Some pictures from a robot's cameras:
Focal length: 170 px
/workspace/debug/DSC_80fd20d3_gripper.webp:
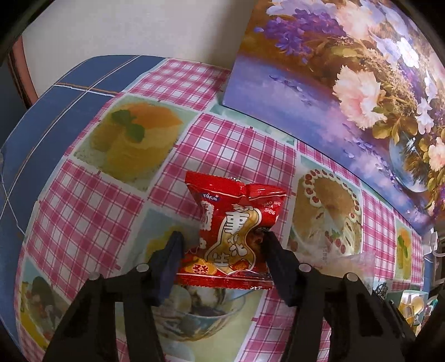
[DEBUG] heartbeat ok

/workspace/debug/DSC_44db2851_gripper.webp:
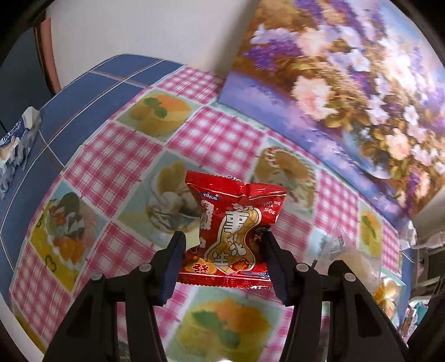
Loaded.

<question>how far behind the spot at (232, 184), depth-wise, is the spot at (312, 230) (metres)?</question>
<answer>0.12</answer>
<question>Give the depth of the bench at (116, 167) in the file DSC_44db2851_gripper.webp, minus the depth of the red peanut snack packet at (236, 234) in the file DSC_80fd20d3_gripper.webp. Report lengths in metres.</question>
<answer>0.10</answer>
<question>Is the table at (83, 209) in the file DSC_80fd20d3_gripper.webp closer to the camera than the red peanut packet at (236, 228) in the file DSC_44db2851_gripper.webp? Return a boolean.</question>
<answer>False</answer>
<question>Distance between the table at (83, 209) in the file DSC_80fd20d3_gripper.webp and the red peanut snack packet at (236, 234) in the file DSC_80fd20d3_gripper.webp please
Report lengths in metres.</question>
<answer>0.14</answer>
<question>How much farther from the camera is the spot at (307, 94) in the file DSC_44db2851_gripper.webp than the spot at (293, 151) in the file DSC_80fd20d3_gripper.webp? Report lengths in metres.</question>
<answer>0.04</answer>
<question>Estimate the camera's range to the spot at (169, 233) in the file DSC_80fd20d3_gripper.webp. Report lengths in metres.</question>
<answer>0.13</answer>
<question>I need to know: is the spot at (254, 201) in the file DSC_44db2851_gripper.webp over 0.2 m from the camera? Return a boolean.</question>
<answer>False</answer>
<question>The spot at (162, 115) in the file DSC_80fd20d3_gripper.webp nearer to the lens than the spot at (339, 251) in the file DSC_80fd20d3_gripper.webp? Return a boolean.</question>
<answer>False</answer>
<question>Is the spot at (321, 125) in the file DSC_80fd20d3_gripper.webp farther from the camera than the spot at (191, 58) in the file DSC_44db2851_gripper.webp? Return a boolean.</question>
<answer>False</answer>
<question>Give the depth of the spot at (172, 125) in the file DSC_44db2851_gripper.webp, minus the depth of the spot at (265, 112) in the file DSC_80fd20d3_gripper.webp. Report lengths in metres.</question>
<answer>0.06</answer>
